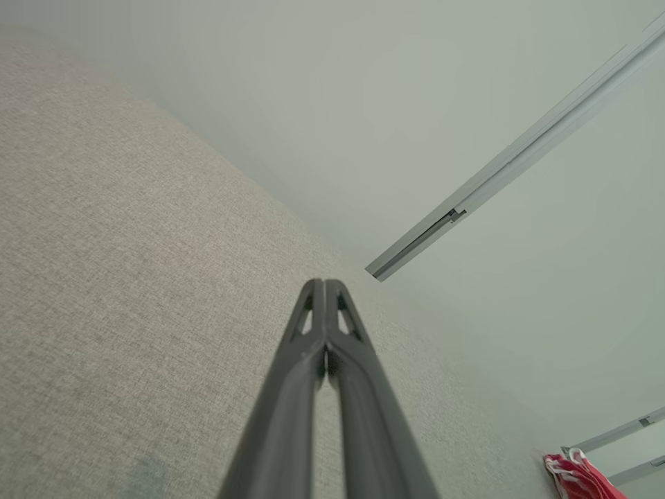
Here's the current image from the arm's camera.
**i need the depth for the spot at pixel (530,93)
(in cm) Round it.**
The camera is 63 centimeters from the spot at pixel (530,93).

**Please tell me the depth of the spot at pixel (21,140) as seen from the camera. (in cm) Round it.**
22 centimeters.

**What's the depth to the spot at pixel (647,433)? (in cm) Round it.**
About 102 centimeters.

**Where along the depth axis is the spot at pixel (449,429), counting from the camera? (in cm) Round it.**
Around 34 centimeters.

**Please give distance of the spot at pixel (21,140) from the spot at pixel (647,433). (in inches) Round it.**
63 inches or so.

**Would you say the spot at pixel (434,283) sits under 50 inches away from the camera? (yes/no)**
yes

